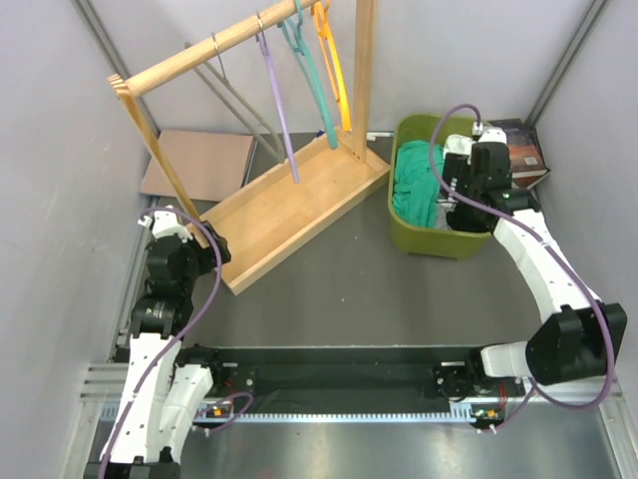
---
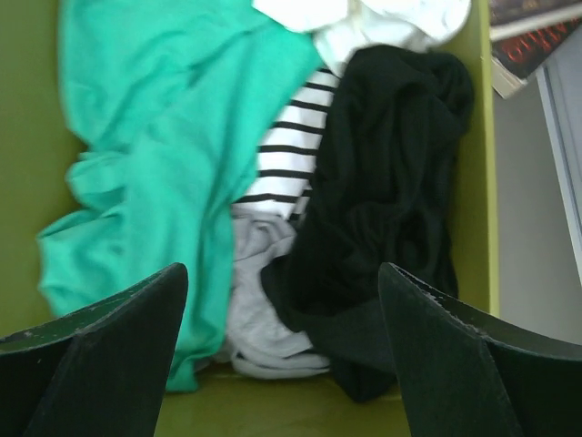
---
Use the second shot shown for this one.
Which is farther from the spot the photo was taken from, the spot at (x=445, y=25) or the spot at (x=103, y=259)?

The spot at (x=103, y=259) is the farther one.

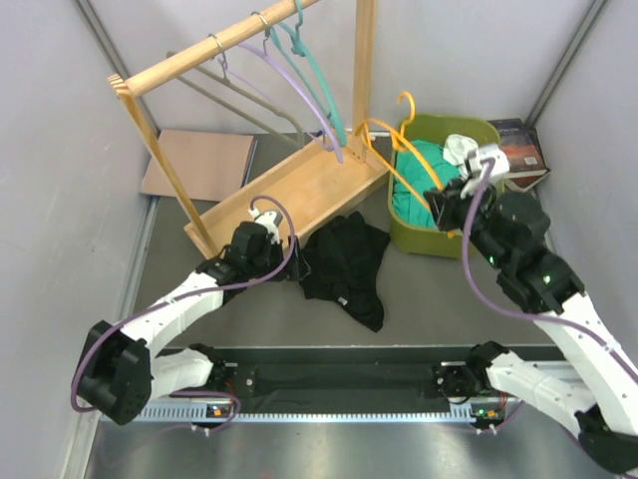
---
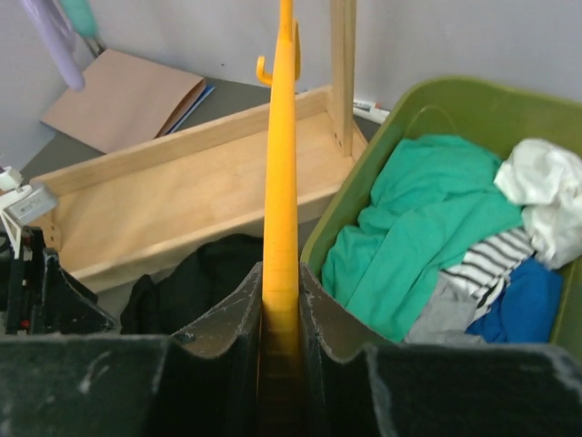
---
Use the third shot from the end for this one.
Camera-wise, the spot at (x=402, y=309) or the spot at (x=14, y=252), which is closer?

The spot at (x=402, y=309) is the nearer one.

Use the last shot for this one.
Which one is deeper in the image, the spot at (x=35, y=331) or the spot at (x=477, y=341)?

The farther one is the spot at (x=477, y=341).

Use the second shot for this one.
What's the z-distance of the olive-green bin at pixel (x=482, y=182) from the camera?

That's 18.4 cm.

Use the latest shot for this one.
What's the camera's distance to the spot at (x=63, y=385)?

About 3.1 cm from the camera.

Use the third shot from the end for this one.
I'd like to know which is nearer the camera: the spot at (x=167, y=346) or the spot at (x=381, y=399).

The spot at (x=167, y=346) is nearer the lens.

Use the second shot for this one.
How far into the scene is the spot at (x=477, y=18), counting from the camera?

Roughly 18.9 cm from the viewpoint.

